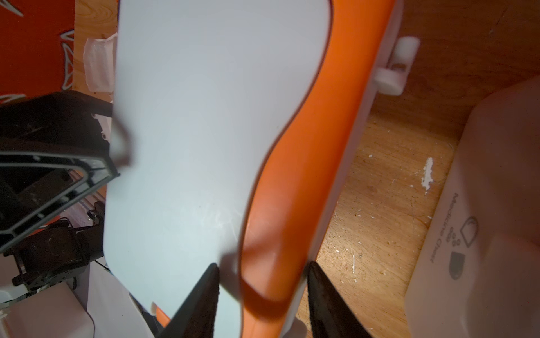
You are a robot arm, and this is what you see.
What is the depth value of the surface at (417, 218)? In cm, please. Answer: Roughly 18 cm.
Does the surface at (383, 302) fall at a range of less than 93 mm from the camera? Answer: no
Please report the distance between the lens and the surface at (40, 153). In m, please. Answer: Looks like 0.10 m.
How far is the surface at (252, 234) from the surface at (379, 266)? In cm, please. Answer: They're about 19 cm apart.
